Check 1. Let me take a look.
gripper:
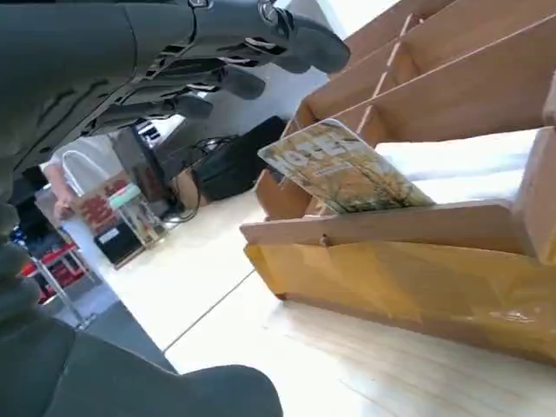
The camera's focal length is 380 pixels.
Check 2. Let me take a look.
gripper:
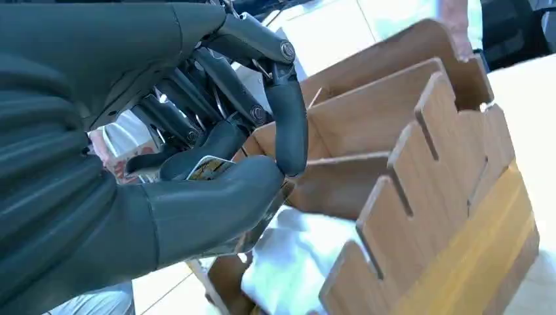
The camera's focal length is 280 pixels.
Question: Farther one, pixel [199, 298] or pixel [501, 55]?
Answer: pixel [501, 55]

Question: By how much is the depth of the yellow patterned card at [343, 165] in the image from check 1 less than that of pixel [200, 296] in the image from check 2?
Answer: 6.2 inches

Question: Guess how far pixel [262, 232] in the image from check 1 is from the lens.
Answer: ~9.6 inches

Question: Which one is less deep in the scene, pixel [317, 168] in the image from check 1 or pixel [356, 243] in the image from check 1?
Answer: pixel [317, 168] in the image from check 1

